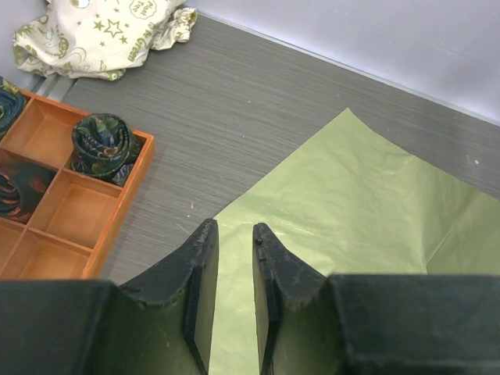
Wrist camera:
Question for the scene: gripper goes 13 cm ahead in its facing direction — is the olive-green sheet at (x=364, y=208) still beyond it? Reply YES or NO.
YES

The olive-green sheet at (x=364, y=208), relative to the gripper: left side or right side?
right

